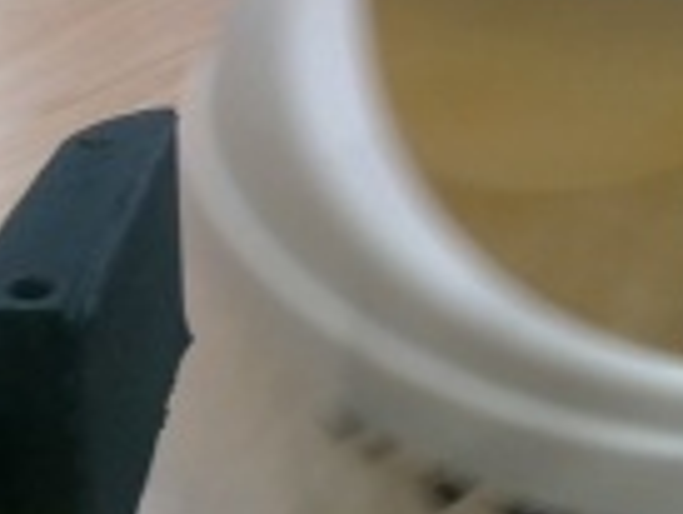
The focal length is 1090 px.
Depth estimate for the bin @ [575, 381], please. Round it. Tell me briefly.
0.13 meters from the camera.

Figure out the depth difference between the spot at pixel [211, 232] and the closer spot at pixel [57, 341]
Round it. Answer in a sentence.
The spot at pixel [211, 232] is 0.08 meters farther back.

In this image, is the spot at pixel [336, 77] over 0.1 meters away from the camera?
yes

How far is the spot at pixel [57, 341] away from the spot at pixel [326, 137]? Round it. Answer in a sentence.
It's about 0.07 meters.

